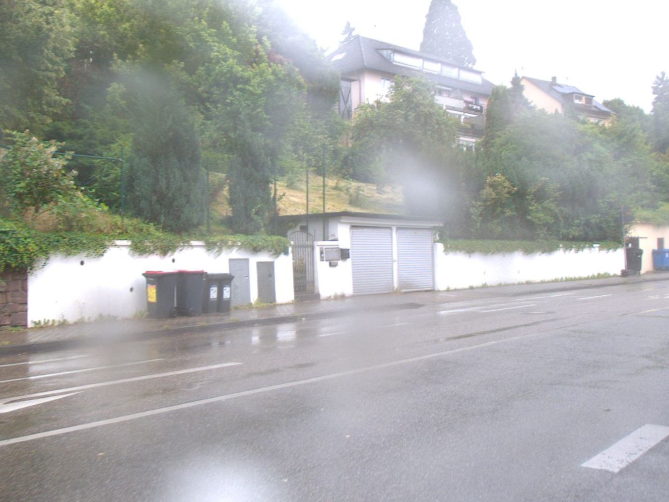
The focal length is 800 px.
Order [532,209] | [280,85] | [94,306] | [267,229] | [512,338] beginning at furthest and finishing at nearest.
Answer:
[532,209] > [267,229] > [280,85] > [94,306] > [512,338]

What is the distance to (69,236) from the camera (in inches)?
656

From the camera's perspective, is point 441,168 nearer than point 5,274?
No

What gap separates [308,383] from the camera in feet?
28.0

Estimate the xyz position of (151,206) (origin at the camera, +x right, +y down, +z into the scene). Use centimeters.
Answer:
(-443, -101, 1914)

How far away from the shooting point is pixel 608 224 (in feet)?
137

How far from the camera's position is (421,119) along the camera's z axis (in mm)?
36694

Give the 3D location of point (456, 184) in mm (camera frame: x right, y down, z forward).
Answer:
(4594, -2399, 30465)

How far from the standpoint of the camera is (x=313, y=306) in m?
20.8

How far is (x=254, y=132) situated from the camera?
22.2 m

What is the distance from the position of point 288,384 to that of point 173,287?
33.7ft

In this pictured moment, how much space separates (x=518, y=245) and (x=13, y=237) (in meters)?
23.0

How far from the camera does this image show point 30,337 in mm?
14242

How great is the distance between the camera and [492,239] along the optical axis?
32.2 m

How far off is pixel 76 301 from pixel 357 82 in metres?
55.8

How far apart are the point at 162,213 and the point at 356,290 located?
8.22m

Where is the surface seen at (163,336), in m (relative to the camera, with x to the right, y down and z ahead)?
(-3.38, 1.61, 15.72)

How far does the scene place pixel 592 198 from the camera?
40292mm

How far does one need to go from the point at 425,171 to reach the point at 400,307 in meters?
8.96

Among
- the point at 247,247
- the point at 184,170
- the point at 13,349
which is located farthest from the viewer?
the point at 247,247

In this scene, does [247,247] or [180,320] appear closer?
[180,320]

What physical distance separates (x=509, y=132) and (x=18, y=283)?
3538 cm

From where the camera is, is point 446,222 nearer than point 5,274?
No
